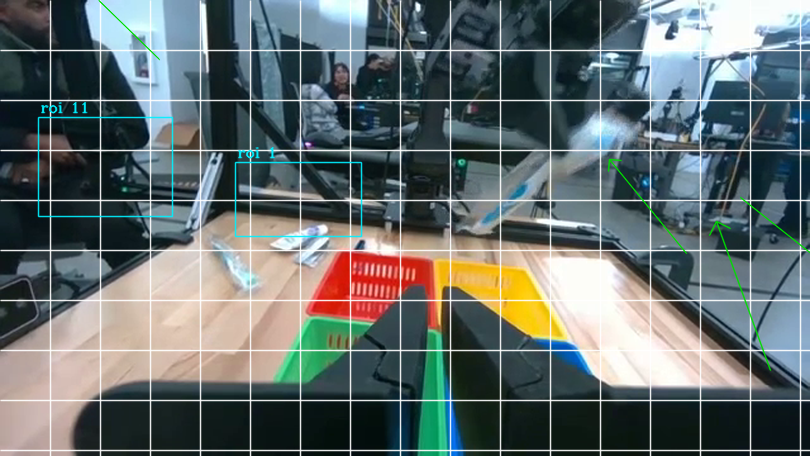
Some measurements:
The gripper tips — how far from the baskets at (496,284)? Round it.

40 centimetres

